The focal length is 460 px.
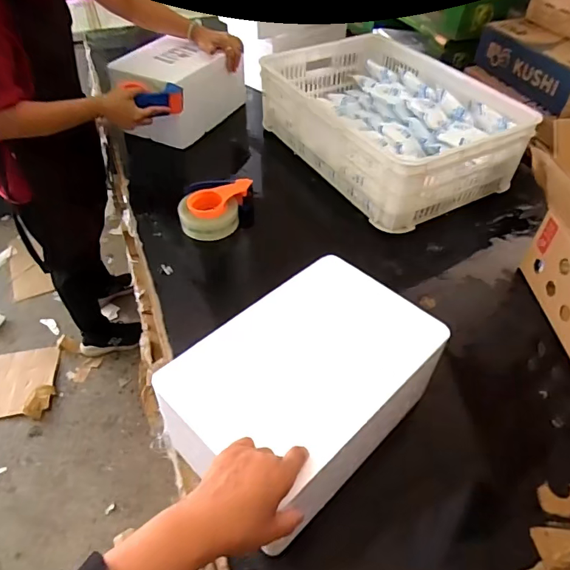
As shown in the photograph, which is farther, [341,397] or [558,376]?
[558,376]

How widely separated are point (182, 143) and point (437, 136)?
2.089 feet

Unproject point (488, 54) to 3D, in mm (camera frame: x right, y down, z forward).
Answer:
(622, -704, 1397)

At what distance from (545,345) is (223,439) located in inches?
25.35

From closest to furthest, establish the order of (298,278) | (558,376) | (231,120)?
1. (298,278)
2. (558,376)
3. (231,120)

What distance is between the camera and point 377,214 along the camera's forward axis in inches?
38.66

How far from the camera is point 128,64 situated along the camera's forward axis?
1.15 metres

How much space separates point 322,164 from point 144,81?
461 mm

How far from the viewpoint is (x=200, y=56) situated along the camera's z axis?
1.19m

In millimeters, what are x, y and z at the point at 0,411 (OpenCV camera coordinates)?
(-954, 423, 1537)

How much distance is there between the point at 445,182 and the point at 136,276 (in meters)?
0.72

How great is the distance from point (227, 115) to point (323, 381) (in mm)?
982

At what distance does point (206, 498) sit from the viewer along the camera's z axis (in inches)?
16.32

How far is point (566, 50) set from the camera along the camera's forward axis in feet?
4.16

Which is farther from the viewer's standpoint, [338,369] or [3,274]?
[3,274]

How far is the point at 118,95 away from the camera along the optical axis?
3.364 ft

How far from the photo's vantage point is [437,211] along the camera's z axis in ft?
3.30

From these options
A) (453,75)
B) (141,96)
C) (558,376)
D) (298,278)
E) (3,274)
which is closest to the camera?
(298,278)

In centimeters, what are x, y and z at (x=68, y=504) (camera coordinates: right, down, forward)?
(-64.9, 65.8, 137.2)

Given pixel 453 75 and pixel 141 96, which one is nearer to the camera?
pixel 141 96

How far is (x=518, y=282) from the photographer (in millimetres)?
920

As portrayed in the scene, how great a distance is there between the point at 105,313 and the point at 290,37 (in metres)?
1.18

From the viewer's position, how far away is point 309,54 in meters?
1.24
